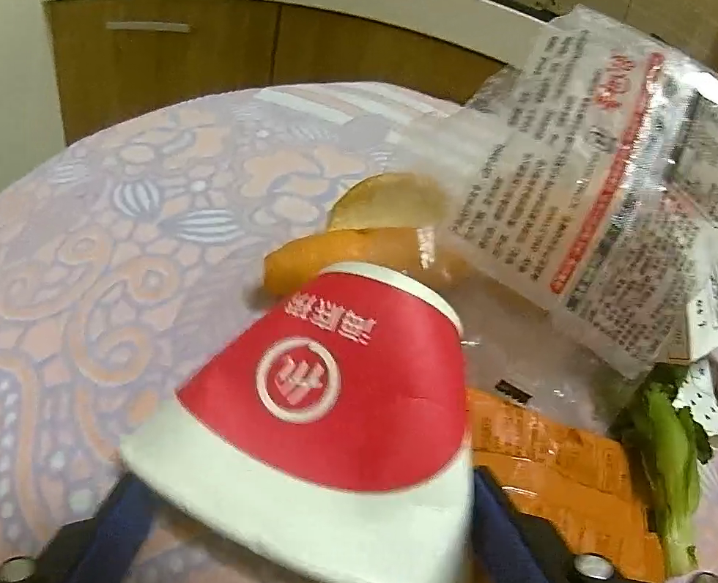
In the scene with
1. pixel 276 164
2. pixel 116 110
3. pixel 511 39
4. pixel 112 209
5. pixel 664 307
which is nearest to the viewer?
pixel 664 307

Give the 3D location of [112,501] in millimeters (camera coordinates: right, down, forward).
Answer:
(-53, 44, 79)

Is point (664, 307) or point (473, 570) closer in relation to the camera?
point (473, 570)

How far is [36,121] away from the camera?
544 millimetres

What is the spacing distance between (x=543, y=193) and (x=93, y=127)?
0.684m

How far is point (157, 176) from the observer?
21.0 cm

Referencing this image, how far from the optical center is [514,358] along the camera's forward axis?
0.147 meters

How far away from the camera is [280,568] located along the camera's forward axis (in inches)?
3.99

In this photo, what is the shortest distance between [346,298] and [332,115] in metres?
0.219

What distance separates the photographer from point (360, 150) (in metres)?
0.264

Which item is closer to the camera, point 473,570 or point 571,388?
point 473,570

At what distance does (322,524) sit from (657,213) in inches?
5.45

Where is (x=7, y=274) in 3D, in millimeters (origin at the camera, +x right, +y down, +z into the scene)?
(-146, -13, 148)

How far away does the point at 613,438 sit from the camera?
0.500 ft

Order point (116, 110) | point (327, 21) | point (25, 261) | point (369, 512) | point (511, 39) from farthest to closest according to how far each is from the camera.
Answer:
point (116, 110)
point (327, 21)
point (511, 39)
point (25, 261)
point (369, 512)

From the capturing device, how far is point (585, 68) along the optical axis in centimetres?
12.9

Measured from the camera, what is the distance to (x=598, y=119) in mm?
127

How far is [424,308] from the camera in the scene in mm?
111

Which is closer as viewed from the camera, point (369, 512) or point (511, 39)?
point (369, 512)

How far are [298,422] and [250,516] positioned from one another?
2.4 cm

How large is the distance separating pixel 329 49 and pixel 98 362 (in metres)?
0.393

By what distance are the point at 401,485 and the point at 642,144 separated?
131 mm

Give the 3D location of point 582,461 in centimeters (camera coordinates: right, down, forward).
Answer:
(8.0, 5.5, 13.5)
